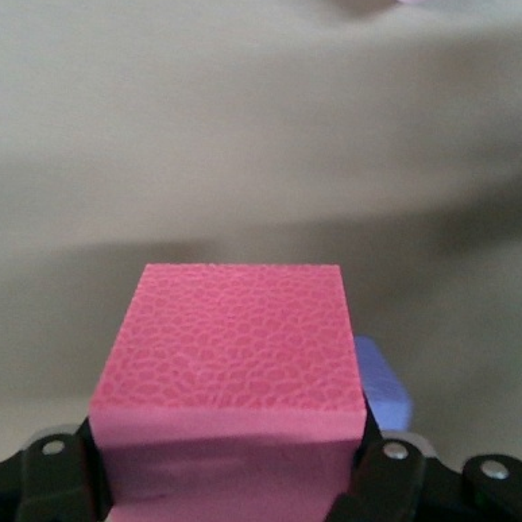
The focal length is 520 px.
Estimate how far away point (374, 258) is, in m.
0.276
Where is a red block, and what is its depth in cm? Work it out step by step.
Location: (229, 408)
Edge pixels: (92, 399), (363, 399)
Size in pixels = 363 − 92 = 271 px
Physical size ≈ 6.0 cm
Distance = focal length × physical size / size in pixels = 520 × 6.0 / 271 = 11.5 cm
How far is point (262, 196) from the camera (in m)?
0.257
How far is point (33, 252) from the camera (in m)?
0.247
